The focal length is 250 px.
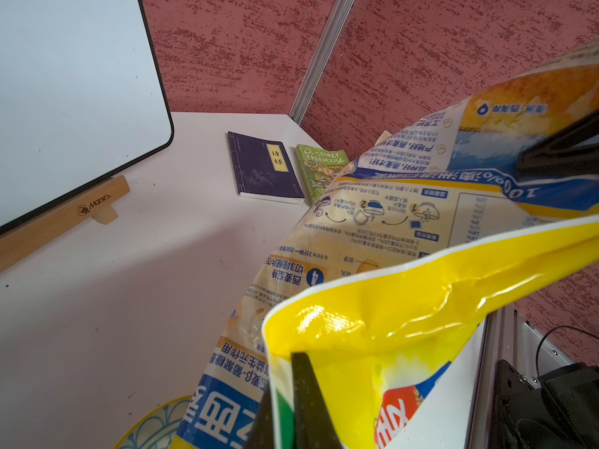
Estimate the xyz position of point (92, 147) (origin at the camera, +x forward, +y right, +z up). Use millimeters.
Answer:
(261, -222, 77)

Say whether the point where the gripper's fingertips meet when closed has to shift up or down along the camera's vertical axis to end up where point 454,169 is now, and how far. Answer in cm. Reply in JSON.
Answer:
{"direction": "up", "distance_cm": 8.1}

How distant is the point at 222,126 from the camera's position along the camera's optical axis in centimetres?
56.5

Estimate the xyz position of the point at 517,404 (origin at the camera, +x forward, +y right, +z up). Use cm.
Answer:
(36.6, 30.6, -23.7)

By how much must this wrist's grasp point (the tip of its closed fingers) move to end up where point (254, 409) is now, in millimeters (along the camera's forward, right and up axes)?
(18, -18, -29)

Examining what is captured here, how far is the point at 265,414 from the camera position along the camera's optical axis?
0.217 ft

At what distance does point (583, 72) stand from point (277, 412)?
214mm

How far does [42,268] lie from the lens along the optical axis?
24.3 centimetres

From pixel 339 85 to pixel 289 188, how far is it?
409mm

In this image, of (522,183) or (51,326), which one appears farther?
(51,326)

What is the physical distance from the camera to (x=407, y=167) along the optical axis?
6.82 inches

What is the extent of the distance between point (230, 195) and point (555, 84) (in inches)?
15.37

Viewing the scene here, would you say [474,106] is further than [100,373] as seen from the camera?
No

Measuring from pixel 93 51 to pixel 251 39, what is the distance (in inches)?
15.42

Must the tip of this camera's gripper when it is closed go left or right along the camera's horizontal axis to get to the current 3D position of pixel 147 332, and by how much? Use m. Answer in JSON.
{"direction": "left", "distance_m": 0.151}

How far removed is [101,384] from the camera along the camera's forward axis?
21.1 centimetres

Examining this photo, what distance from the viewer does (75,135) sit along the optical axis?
244mm

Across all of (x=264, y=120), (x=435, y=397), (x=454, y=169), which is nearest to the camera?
(x=454, y=169)

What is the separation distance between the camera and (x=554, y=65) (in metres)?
0.15

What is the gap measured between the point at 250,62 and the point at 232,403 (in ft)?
2.14

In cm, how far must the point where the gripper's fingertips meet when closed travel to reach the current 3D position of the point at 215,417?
5.2

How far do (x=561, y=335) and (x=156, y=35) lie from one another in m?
1.00

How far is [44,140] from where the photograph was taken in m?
0.22

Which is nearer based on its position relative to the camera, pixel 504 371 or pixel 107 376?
pixel 107 376

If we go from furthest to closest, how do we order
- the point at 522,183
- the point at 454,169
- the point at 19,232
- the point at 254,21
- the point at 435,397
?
the point at 254,21, the point at 435,397, the point at 19,232, the point at 454,169, the point at 522,183

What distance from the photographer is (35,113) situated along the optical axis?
0.21 metres

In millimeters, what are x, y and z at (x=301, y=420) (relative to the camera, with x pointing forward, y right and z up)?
(65, 1, -47)
